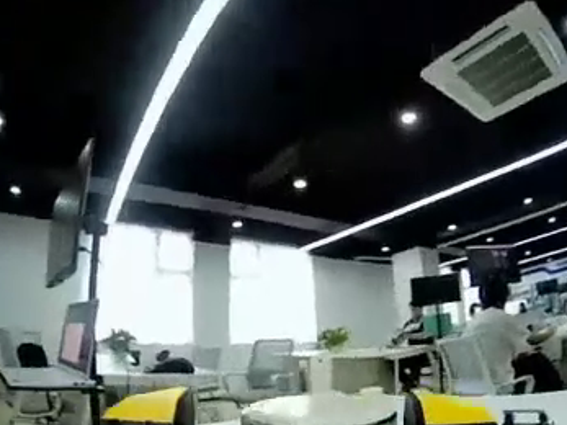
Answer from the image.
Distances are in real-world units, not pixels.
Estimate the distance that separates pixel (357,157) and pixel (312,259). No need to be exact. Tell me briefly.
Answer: Just about 2.4 meters.
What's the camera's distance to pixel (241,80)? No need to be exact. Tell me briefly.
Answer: Estimated at 2.7 meters.
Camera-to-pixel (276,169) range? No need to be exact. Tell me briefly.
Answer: Estimated at 4.0 meters.
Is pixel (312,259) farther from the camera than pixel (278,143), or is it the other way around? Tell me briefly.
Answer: Pixel (312,259) is the farther one.
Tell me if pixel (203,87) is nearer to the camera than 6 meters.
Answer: yep
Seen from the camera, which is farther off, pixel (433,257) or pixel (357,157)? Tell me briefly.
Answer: Pixel (433,257), it's more distant.
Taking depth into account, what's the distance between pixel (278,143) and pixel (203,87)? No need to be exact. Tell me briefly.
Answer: Roughly 1.1 meters in a straight line.
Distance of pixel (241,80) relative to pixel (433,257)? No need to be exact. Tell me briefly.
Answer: Close to 4.3 meters.
